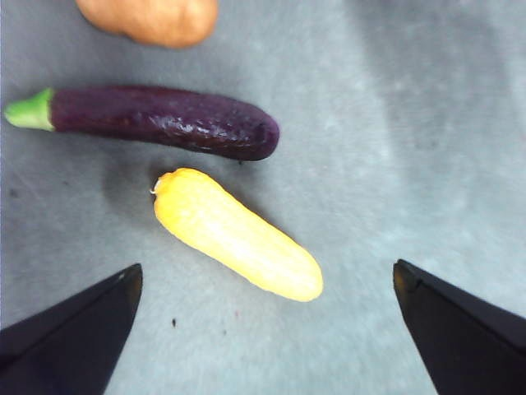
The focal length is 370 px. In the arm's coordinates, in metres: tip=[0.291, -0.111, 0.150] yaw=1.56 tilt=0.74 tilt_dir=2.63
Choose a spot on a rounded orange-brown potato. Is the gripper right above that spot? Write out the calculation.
Rounded orange-brown potato: at (174, 24)
Spot straight below the gripper: (187, 288)
Error right in the image ≈ -0.028 m
Error up in the image ≈ 0.169 m
Image right, in the arm's axes = (cos(yaw), sin(yaw)) = (cos(1.56), sin(1.56)) = (0.011, 1.000)
Image up, in the arm's axes = (-sin(yaw), cos(yaw)) = (-1.000, 0.011)
Move = error right · image right + error up · image up = -0.028 · (0.011, 1.000) + 0.169 · (-1.000, 0.011) = (-0.169, -0.026) m
Goal = tip + move = (0.291, -0.111) + (-0.169, -0.026) = (0.122, -0.137) m
Distance to move = √((-0.169)² + (-0.026)²) = 0.171 m
Lined up (within 0.02 m)? 0.171 ≥ 0.02, so no
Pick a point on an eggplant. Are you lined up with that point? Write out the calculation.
Eggplant: at (201, 123)
Spot straight below the gripper: (187, 288)
Error right in the image ≈ -0.005 m (as if seen from straight overhead; perspective puts the point's pixel right of the landing spot)
Error up in the image ≈ 0.104 m
Image right, in the arm's axes = (cos(yaw), sin(yaw)) = (cos(1.56), sin(1.56)) = (0.011, 1.000)
Image up, in the arm's axes = (-sin(yaw), cos(yaw)) = (-1.000, 0.011)
Move = error right · image right + error up · image up = -0.005 · (0.011, 1.000) + 0.104 · (-1.000, 0.011) = (-0.104, -0.004) m
Goal = tip + move = (0.291, -0.111) + (-0.104, -0.004) = (0.187, -0.115) m
Distance to move = √((-0.104)² + (-0.004)²) = 0.104 m
Lined up (within 0.02 m)? 0.104 ≥ 0.02, so no
